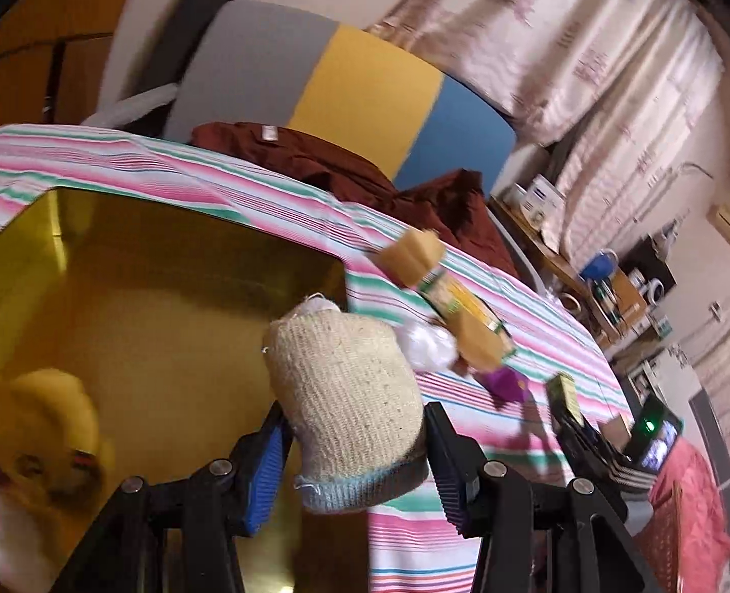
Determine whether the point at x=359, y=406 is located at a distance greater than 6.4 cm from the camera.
yep
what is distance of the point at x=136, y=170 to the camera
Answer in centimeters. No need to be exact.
28 cm
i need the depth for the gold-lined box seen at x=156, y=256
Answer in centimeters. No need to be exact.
22 cm
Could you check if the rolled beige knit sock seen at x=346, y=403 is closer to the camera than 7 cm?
nope
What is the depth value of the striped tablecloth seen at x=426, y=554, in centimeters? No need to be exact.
15 cm
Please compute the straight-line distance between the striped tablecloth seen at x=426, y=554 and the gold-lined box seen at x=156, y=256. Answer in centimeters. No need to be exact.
31 cm
